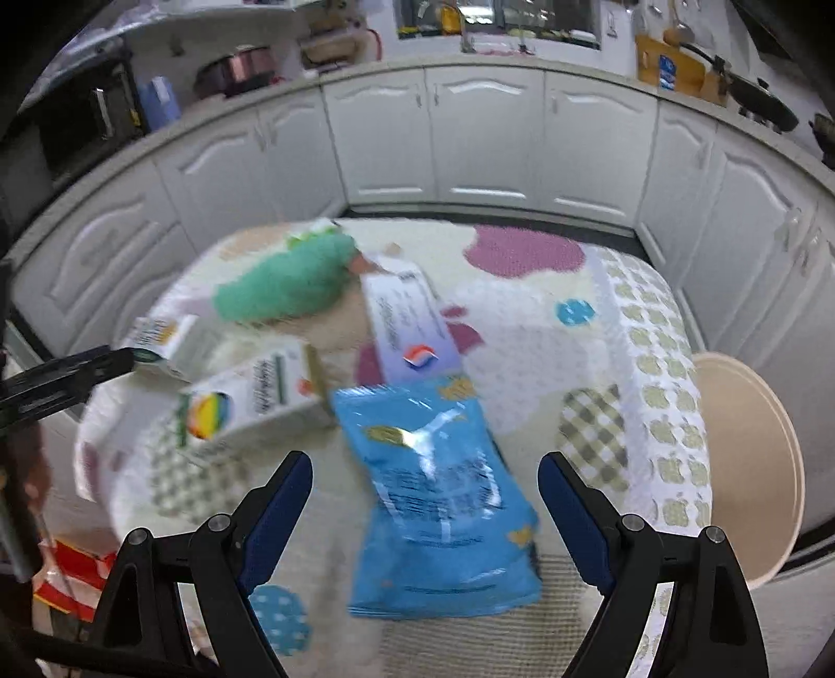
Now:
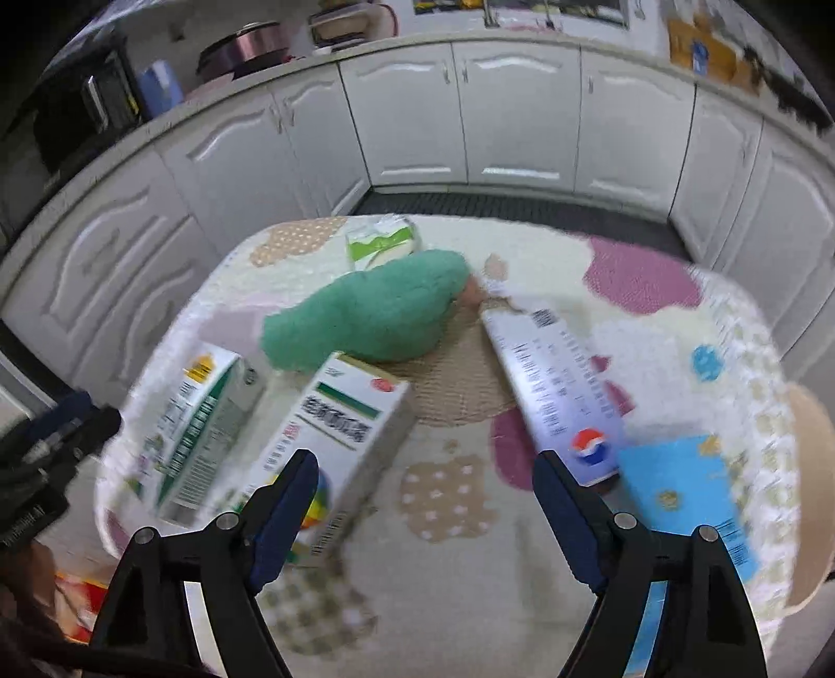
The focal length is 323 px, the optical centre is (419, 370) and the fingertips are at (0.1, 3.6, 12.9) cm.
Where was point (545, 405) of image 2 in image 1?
[391, 333]
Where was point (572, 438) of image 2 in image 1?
[404, 352]
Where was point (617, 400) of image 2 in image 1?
[469, 337]
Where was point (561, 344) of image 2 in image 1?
[417, 293]
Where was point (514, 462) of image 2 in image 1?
[369, 376]
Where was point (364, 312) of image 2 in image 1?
[278, 276]
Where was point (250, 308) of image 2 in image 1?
[213, 289]
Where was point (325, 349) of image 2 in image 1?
[254, 306]
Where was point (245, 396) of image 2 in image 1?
[201, 345]
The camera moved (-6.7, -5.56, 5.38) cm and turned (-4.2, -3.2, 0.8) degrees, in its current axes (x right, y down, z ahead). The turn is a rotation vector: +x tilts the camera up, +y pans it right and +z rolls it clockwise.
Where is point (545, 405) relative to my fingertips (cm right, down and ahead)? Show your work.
In image 1: (391, 333)
Lens distortion: small
With the camera's turn undone = (391, 333) rotated by (4.2, 3.2, -0.8) degrees = (408, 309)
Parallax in x = 408 - 545 = -137 px
Pixels from centre = 408 - 419 = -11 px
Depth = (focal length * move right - pixels from centre * move ahead) / parallax = (323 * (-6.7) - (-11) * 5.38) / (-137) = (-2164.1 - (-59.18)) / (-137) = -2104.92 / (-137) = 15.4 cm
Right of the camera ≈ 6.3 cm
Down from the camera ≈ 1.7 cm
Offset = (right, down, depth) - fingertips = (6.3, 1.7, 15.4) - (0.1, 3.6, 12.9) = (6.2, -1.9, 2.5) cm
Between the fingers? no
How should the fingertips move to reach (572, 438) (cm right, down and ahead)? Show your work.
In image 1: (404, 352)
Lens distortion: too large to triangulate
Depth by eye ≈ 13.5 cm
Right of the camera ≈ 7.1 cm
Down from the camera ≈ 3.1 cm
Offset = (right, down, depth) - fingertips = (7.1, 3.1, 13.5) - (0.1, 3.6, 12.9) = (7.0, -0.5, 0.6) cm
Between the fingers? no
